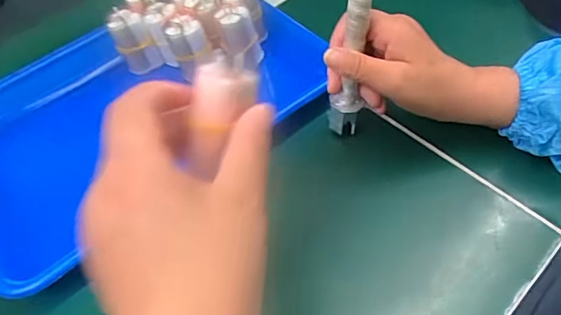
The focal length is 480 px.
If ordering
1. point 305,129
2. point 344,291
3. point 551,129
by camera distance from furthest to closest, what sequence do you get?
point 344,291 → point 305,129 → point 551,129

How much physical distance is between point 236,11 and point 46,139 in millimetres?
243

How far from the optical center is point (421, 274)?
48.8cm

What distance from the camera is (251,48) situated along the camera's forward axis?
504mm

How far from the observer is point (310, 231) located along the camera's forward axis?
1.614 ft

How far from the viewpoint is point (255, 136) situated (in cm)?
24.5

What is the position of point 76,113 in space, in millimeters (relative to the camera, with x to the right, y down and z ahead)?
(-212, -49, 550)

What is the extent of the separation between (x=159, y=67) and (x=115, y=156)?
34.7cm

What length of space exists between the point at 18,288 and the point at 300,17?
41.2 centimetres

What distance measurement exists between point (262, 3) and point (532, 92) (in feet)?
0.971

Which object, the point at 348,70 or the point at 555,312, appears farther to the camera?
the point at 555,312

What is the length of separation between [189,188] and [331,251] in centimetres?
31.0

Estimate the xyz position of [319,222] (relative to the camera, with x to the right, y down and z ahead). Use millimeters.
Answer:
(41, 64, 487)

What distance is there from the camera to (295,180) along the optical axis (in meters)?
0.475

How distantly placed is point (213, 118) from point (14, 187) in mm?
346

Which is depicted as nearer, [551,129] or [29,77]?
[551,129]

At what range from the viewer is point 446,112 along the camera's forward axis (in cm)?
37.2

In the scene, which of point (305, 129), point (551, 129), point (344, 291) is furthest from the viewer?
point (344, 291)

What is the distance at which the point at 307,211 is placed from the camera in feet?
1.589

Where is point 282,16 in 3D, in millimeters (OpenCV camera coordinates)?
(3, -152, 514)

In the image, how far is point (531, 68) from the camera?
1.174ft

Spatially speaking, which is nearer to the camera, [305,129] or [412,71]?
[412,71]

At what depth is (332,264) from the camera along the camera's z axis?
50.1 centimetres
